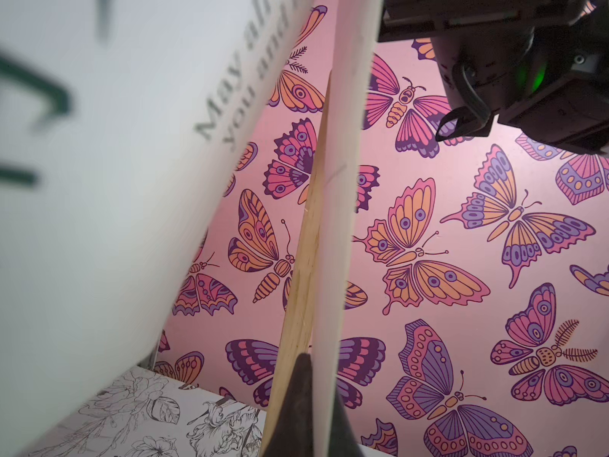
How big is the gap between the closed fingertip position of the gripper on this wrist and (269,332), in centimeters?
47.4

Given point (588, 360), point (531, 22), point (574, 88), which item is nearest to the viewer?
point (531, 22)

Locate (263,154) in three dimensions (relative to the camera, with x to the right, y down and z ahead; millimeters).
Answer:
(-87, -148, 549)

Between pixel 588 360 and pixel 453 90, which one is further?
pixel 588 360

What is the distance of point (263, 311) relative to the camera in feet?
1.777

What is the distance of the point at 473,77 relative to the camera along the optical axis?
0.158 m

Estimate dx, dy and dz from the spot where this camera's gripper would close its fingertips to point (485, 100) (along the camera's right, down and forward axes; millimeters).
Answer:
(126, -135, 81)

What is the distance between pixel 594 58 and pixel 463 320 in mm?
439

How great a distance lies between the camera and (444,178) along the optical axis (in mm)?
484

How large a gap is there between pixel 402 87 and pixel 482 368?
0.525 meters

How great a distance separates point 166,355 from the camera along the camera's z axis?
580mm

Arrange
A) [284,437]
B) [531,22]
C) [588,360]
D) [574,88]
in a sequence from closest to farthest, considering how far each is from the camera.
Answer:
[284,437]
[531,22]
[574,88]
[588,360]

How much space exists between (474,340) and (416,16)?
0.522 m

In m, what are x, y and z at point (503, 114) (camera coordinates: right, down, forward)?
(0.163, -0.088, 0.201)

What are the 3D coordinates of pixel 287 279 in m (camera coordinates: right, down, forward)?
(-0.033, 0.098, 0.532)

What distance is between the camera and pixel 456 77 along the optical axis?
6.25 inches

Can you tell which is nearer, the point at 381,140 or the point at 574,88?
the point at 574,88

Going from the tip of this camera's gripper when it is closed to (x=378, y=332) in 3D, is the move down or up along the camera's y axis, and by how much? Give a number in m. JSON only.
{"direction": "down", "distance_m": 0.141}

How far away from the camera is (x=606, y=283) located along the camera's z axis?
43.3 centimetres

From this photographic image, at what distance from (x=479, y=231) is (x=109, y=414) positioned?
684 mm

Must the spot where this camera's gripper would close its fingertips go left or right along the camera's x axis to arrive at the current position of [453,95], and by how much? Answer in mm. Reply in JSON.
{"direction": "right", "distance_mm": 107}

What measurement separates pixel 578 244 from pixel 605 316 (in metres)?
0.124

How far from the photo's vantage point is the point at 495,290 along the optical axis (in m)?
0.464

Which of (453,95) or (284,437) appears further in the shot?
(453,95)

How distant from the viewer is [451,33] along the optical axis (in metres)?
0.127

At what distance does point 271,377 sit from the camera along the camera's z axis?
537 mm

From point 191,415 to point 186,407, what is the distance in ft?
0.069
